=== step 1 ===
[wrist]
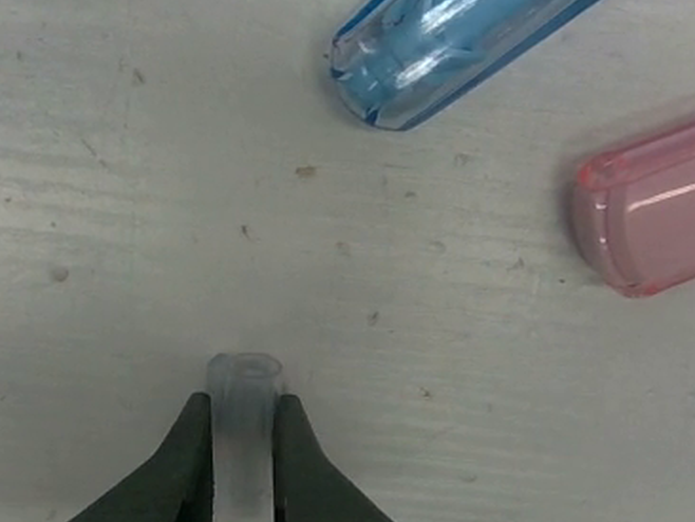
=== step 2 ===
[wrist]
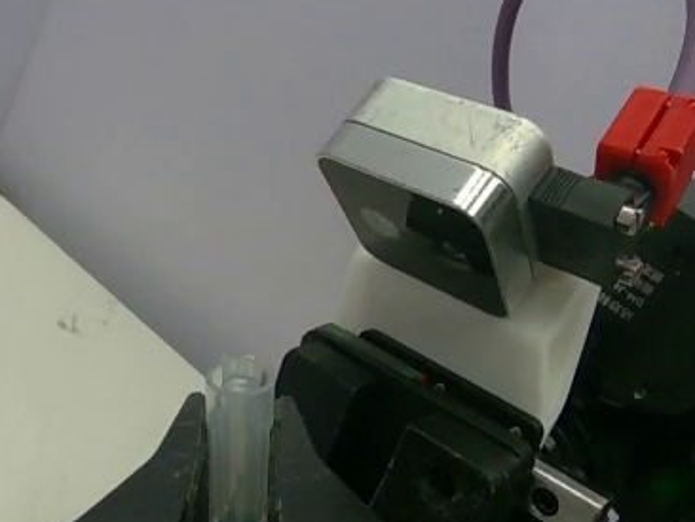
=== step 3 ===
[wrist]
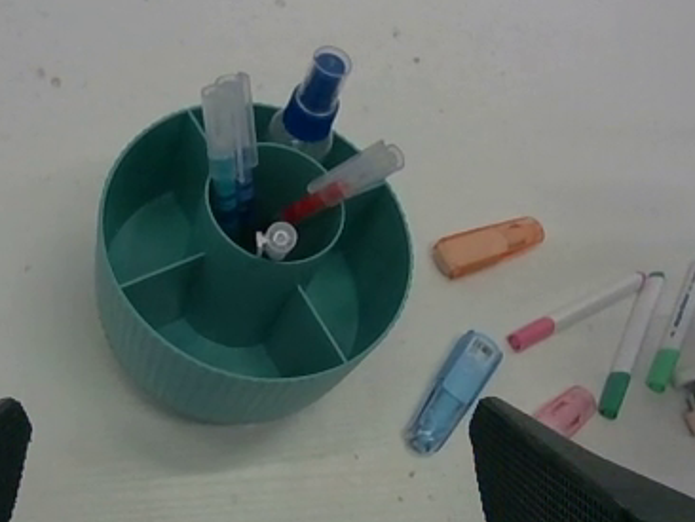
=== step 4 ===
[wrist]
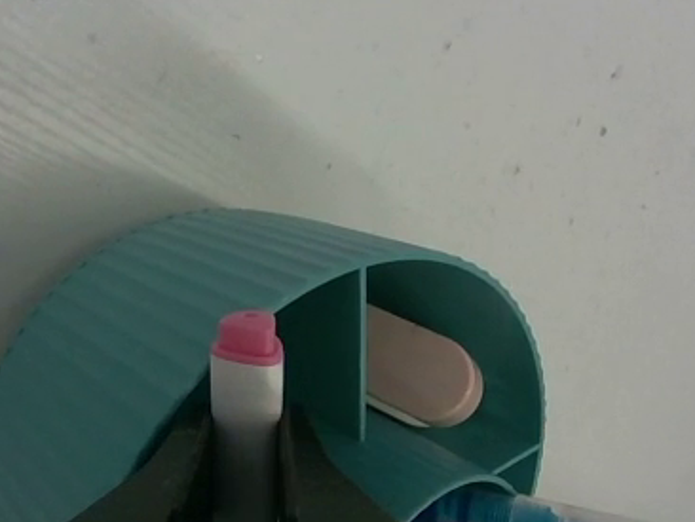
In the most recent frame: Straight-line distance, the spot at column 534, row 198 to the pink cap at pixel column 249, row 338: 26 cm.
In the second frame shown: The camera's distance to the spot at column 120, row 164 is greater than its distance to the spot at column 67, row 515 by 32 cm.
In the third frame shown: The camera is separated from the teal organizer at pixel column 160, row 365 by 32 cm.
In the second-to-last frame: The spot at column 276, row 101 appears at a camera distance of 51 cm.
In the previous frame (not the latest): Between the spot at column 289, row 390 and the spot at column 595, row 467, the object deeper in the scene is the spot at column 289, row 390.
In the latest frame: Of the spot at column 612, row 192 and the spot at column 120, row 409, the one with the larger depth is the spot at column 612, row 192.
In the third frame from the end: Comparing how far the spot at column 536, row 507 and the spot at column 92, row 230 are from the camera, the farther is the spot at column 92, row 230.
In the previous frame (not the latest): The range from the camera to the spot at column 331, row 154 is 38 cm.
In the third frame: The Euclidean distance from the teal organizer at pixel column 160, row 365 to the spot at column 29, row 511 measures 10 cm.
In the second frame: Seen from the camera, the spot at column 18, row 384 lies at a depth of 62 cm.
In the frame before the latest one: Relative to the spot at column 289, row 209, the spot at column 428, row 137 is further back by 19 cm.
